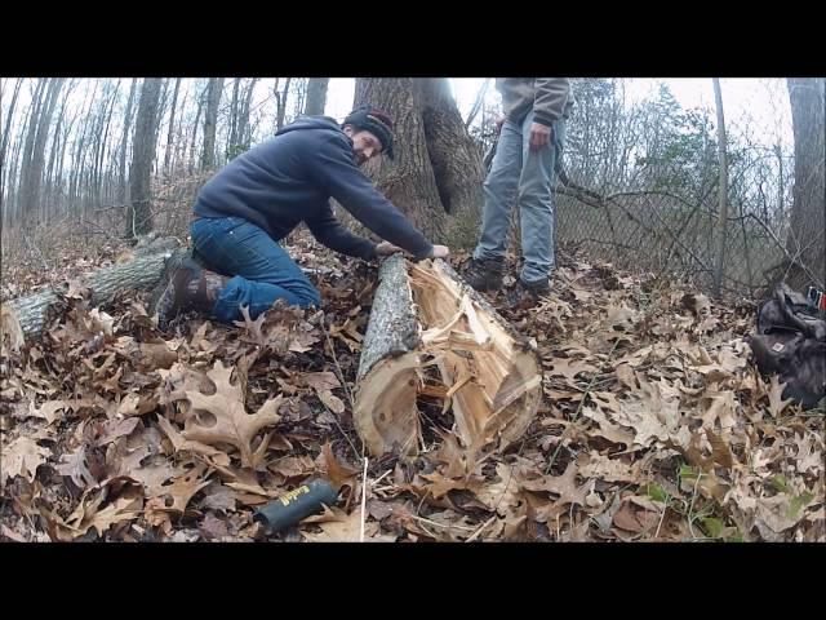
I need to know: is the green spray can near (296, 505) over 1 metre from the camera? Yes
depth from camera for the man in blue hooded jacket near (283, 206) Estimated at 265.0 centimetres.
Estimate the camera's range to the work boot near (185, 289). About 253.4 centimetres.
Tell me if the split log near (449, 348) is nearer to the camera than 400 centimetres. Yes
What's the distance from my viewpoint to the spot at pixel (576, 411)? The camera is 212.7 centimetres from the spot at pixel (576, 411).
